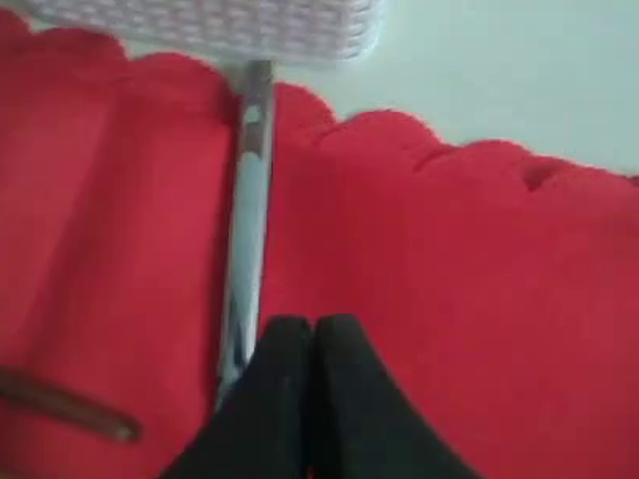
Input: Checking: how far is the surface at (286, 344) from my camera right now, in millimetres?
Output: ~106 millimetres.
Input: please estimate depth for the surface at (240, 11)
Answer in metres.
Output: ~0.227 metres.
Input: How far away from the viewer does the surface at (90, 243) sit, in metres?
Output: ~0.236 metres.
